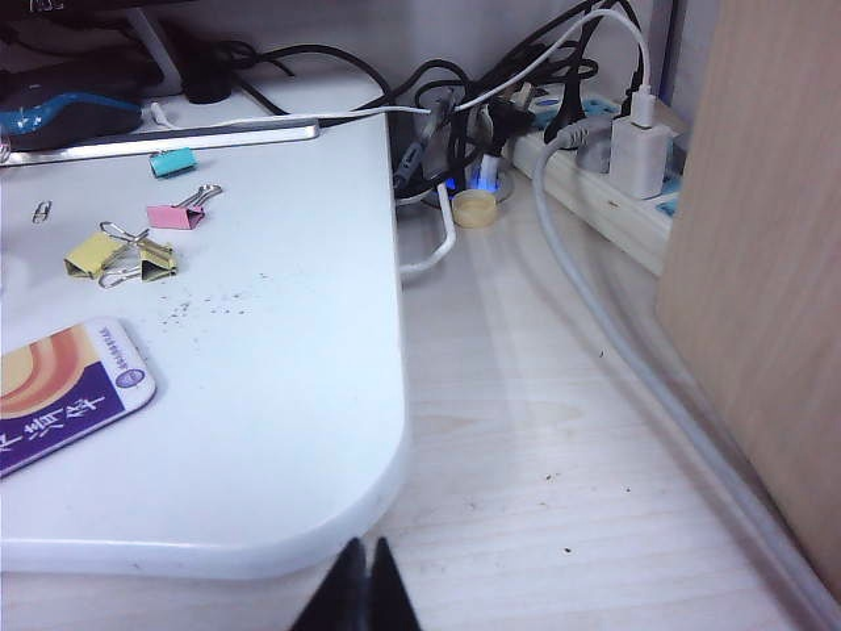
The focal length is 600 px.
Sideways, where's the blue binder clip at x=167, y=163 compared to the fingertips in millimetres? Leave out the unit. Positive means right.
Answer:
-162
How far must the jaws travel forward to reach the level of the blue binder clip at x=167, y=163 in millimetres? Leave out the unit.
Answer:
307
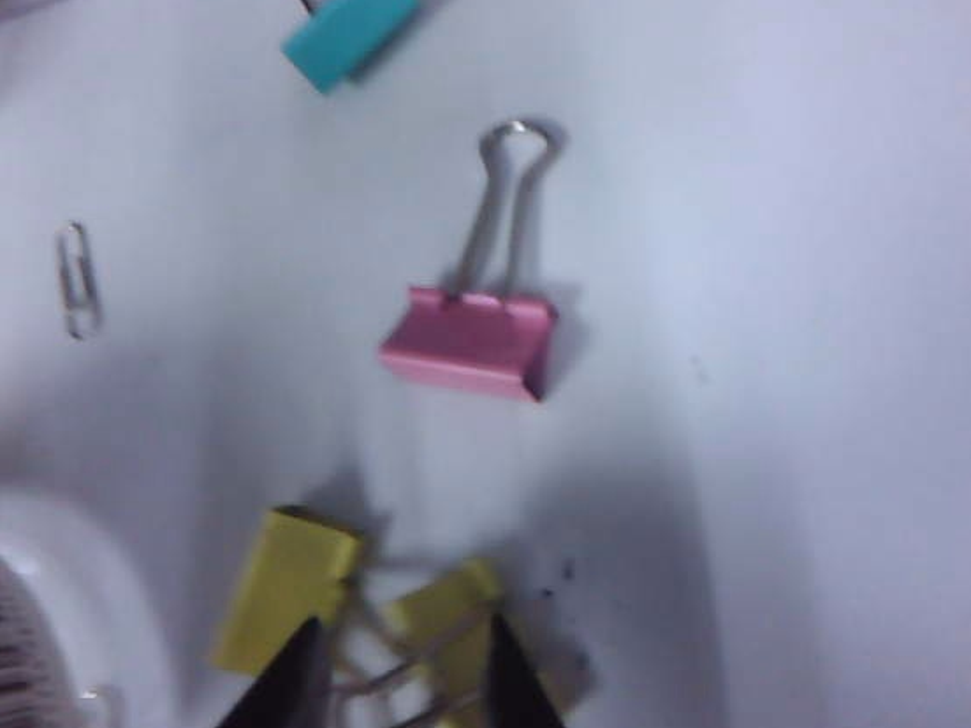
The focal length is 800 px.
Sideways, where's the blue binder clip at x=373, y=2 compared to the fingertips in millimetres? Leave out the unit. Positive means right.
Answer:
-14
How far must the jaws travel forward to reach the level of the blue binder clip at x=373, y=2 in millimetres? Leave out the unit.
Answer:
96
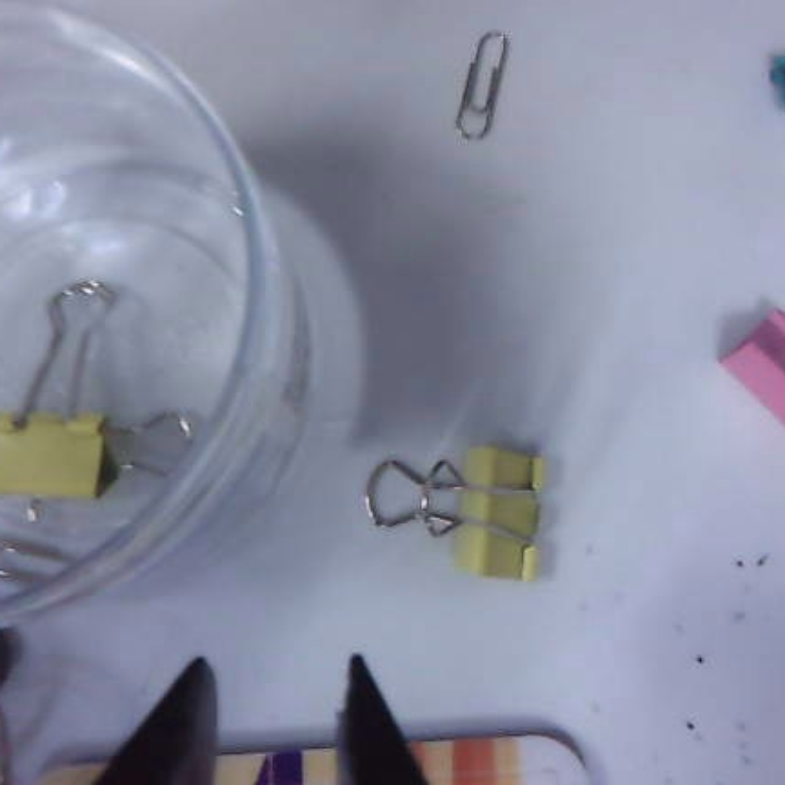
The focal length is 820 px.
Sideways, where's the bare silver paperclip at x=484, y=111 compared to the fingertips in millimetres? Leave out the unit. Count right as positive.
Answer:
35
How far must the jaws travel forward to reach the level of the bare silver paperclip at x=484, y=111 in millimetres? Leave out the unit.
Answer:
137
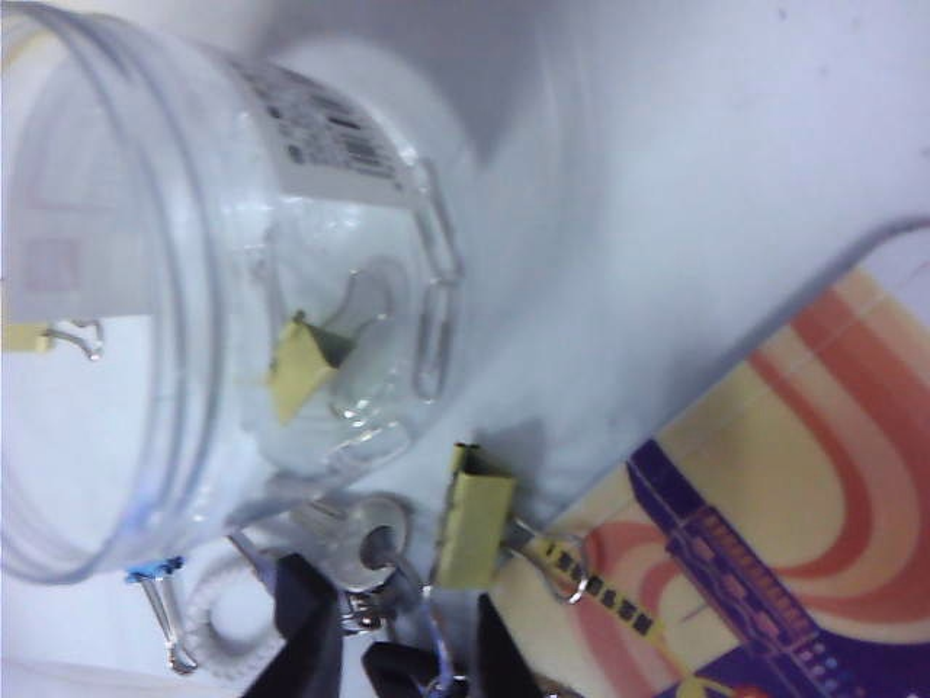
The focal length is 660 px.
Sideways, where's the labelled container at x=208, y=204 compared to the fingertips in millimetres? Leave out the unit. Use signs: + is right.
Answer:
-29
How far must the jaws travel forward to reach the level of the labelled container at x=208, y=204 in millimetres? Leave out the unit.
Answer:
28
